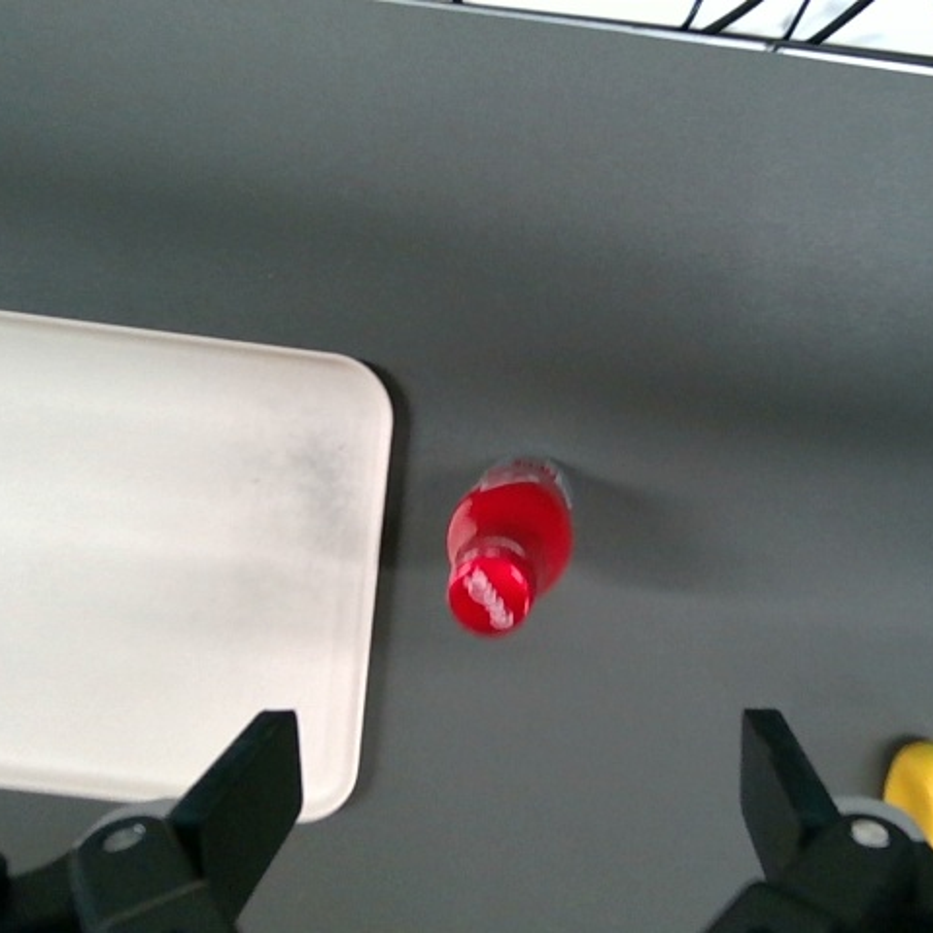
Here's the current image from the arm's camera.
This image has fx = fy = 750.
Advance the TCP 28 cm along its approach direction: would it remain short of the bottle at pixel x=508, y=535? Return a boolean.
false

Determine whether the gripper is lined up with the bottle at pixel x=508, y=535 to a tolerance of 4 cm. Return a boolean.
true

